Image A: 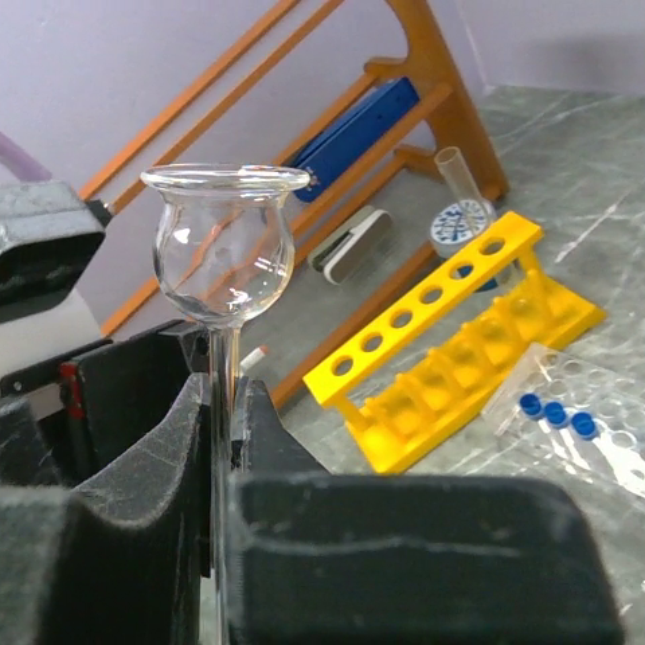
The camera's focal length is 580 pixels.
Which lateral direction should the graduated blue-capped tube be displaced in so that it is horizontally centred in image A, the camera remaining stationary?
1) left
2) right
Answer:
1)
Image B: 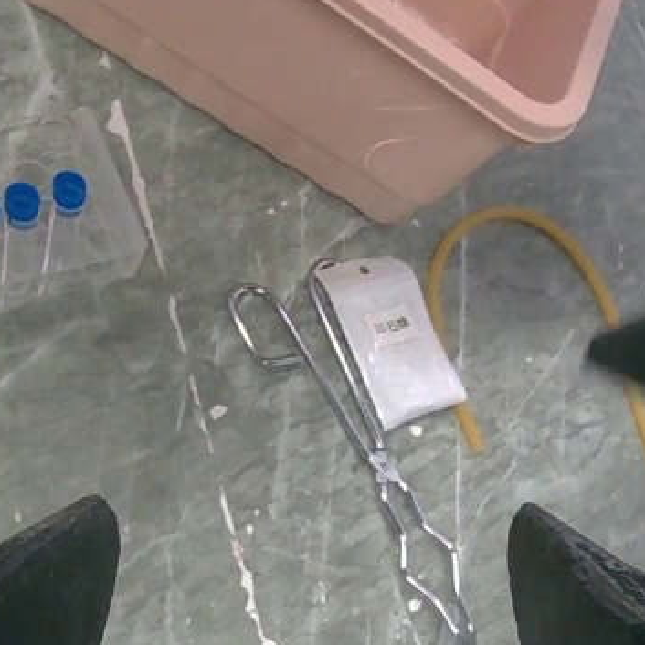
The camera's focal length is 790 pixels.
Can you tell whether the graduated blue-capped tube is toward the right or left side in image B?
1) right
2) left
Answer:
2)
